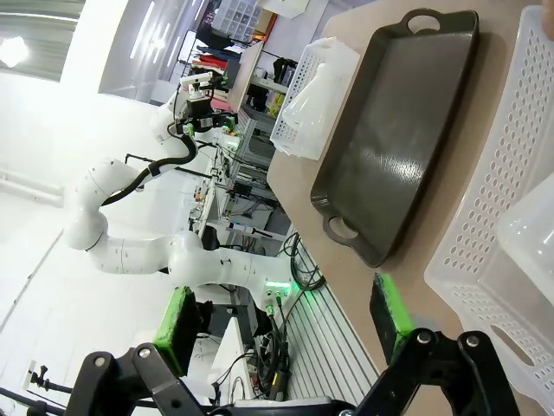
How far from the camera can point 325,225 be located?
1.802 ft

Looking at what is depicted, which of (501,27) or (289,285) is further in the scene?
(289,285)

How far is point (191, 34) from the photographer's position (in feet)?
11.986

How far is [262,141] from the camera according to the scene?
8.379 feet

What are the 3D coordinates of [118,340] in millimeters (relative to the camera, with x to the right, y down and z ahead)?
(-1147, 905, 1942)

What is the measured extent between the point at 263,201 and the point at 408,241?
8.997 feet

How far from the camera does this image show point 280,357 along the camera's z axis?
88.7 centimetres

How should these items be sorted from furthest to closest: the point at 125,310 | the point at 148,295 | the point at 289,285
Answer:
the point at 148,295, the point at 125,310, the point at 289,285

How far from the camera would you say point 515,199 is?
25.1 centimetres

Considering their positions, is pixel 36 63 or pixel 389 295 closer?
pixel 389 295

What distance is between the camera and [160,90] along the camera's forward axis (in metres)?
3.832

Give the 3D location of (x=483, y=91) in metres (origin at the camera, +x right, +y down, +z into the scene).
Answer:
(0.259, -0.154, 0.316)

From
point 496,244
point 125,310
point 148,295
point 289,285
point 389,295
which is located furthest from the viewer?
point 148,295

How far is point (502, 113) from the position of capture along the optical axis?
0.214 m

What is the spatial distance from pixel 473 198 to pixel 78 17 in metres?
3.450

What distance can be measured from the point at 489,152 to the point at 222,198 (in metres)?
2.961

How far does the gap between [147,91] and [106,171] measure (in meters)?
3.330

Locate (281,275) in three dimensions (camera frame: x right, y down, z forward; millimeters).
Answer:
(13, 192, 981)

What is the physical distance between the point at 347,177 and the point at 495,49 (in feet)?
1.141

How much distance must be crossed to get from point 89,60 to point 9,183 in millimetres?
1470

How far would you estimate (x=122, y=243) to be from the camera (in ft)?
2.805

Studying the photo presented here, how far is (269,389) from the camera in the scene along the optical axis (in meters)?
0.870

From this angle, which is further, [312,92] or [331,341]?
[331,341]
